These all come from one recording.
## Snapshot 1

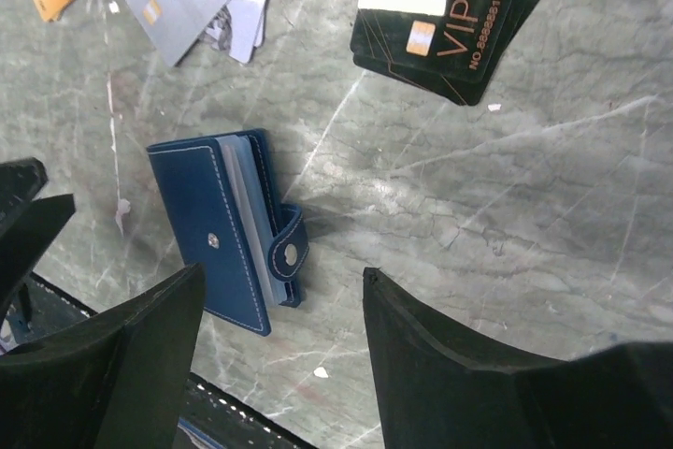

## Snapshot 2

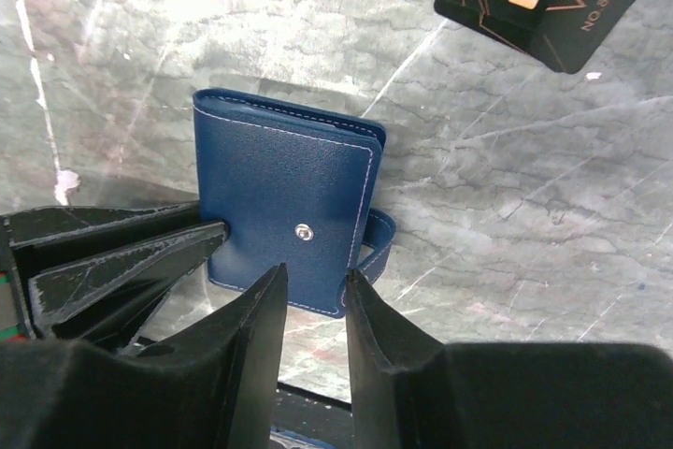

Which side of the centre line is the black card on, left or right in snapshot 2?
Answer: right
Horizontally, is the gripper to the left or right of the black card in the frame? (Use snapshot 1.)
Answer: left
